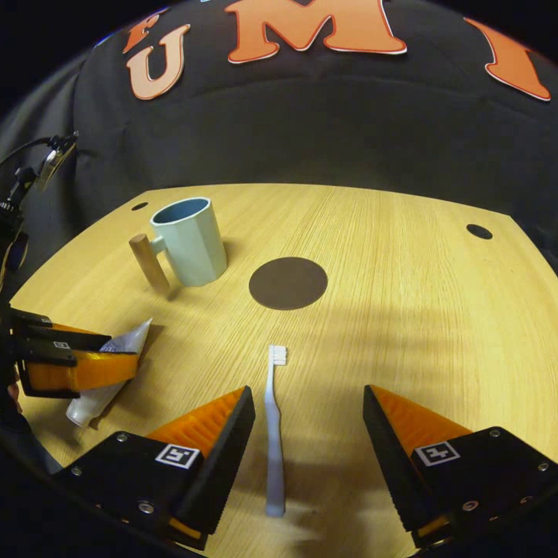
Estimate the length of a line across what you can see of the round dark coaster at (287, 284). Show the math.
Physical span ≈ 9.0 cm
Opposite edges: (249, 283), (327, 283)
Span in pixels = 327 - 249 = 78 px
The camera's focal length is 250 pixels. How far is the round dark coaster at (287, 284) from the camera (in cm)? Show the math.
Distance = focal length * physical span / span in pixels = 250 * 9.0 / 78 = 28.8 cm
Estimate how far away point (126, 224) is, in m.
0.46
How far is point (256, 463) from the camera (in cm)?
13.2
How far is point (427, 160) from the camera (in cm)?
39.5
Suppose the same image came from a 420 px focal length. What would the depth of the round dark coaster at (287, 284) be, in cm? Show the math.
Distance = focal length * physical span / span in pixels = 420 * 9.0 / 78 = 48.5 cm
